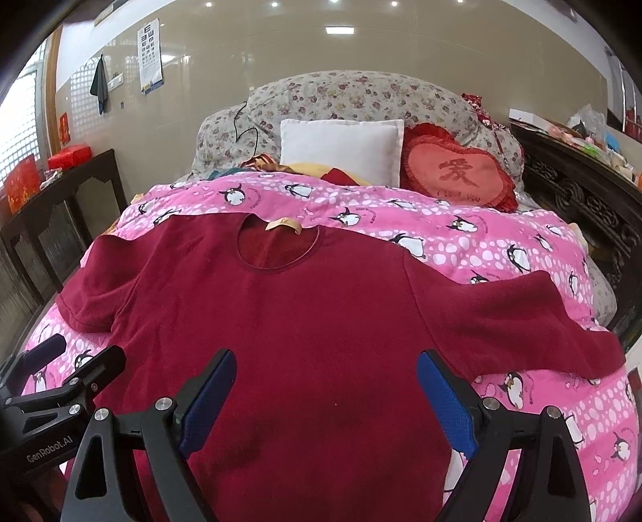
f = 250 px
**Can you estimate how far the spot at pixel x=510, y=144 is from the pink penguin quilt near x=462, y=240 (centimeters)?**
81.1 centimeters.

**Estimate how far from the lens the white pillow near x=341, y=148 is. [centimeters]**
65.7 centimeters.

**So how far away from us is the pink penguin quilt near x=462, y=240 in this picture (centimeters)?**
31.2 centimeters.

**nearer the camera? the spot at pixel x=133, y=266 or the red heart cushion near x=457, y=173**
The spot at pixel x=133, y=266.

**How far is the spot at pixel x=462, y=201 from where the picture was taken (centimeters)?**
61.5 centimeters.

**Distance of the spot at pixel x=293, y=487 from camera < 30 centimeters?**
Yes.

